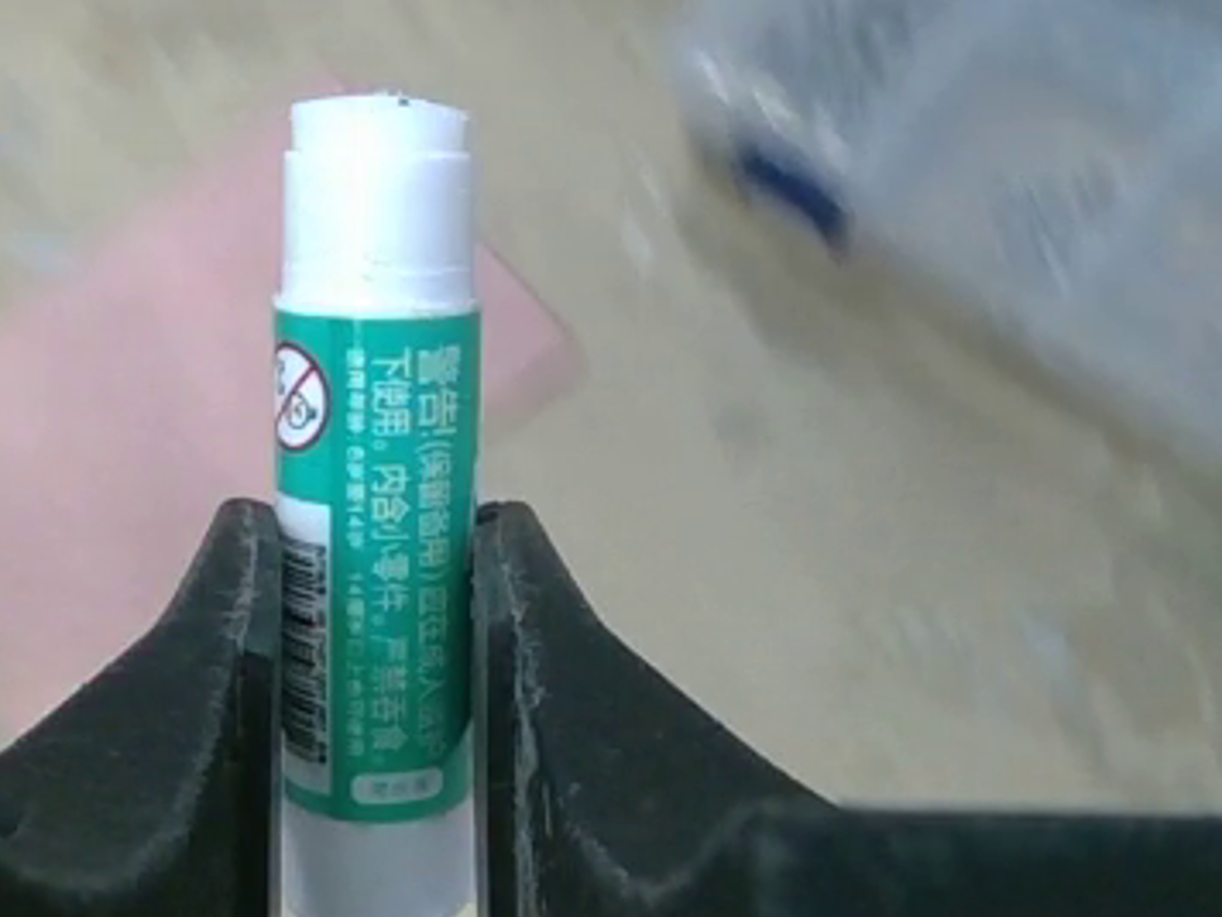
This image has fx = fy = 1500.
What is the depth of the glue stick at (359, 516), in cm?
13.5
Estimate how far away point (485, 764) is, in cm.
13.5
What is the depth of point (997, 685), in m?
0.307
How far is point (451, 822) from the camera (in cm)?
13.9
